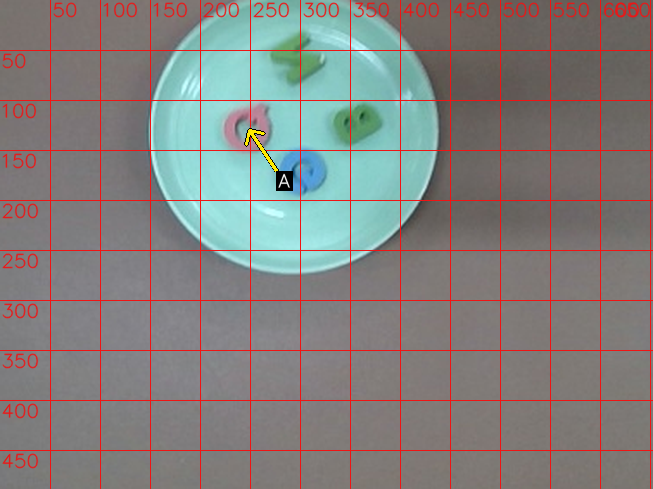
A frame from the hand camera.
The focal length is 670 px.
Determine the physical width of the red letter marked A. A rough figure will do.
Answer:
About 3 cm
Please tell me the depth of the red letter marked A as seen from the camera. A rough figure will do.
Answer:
About 48 cm
